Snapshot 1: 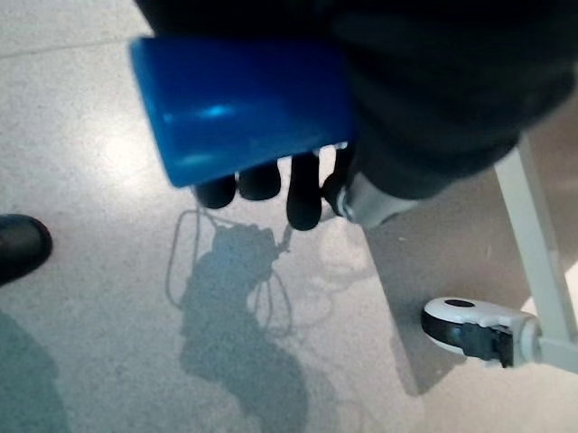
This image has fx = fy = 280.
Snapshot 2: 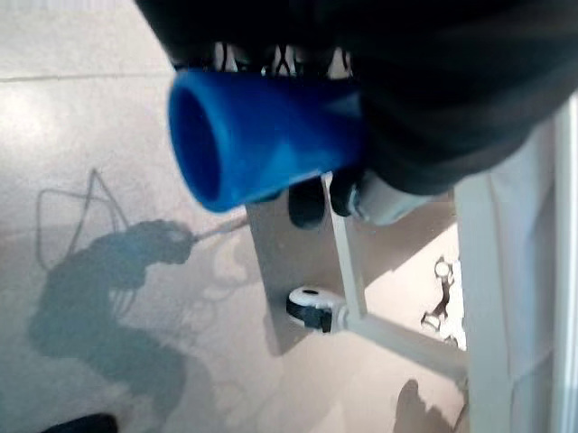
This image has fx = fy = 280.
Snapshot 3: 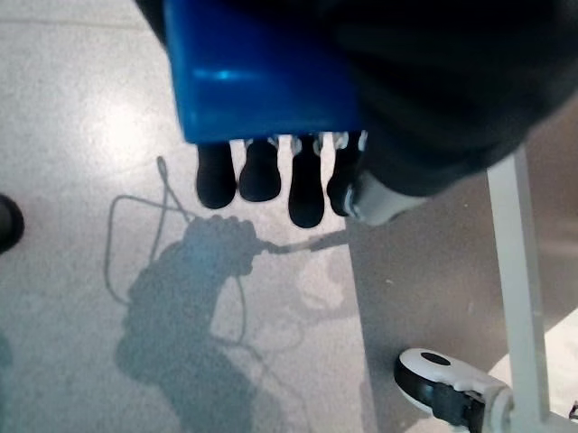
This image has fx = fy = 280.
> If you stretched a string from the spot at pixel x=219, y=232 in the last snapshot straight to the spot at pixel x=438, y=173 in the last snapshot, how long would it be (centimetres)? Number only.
35
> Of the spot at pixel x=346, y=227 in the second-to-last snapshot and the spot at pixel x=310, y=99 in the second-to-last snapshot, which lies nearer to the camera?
spot at pixel x=310, y=99 in the second-to-last snapshot
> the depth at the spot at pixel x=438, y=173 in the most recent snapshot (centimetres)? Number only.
7
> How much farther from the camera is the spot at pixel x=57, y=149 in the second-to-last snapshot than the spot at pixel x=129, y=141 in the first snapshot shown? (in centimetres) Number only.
7
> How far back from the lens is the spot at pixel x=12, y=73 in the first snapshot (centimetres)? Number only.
32
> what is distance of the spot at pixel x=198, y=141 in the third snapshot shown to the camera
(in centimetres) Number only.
7
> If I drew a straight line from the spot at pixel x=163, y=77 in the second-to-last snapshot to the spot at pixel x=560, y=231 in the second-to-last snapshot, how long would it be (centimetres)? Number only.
61
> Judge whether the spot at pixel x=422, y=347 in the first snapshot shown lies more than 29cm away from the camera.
Yes
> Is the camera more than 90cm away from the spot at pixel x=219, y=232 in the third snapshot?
No
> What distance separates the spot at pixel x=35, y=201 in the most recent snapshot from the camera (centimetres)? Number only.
30
